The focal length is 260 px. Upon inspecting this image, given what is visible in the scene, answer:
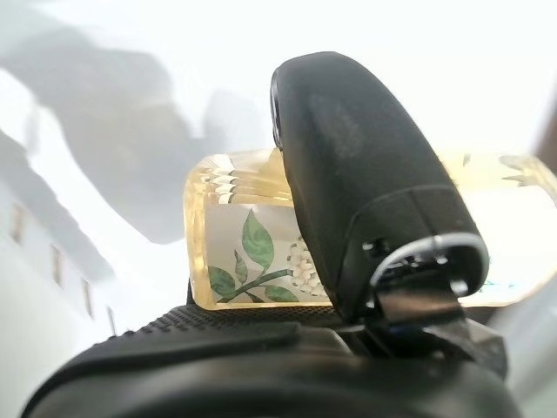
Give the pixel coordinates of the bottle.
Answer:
(234, 235)

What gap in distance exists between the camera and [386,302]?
0.156 ft

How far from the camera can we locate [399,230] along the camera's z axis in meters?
0.04

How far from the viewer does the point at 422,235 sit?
0.04m

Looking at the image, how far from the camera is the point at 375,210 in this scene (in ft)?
0.15

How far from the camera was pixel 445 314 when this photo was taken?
4.6cm

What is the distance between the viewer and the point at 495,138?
0.703ft
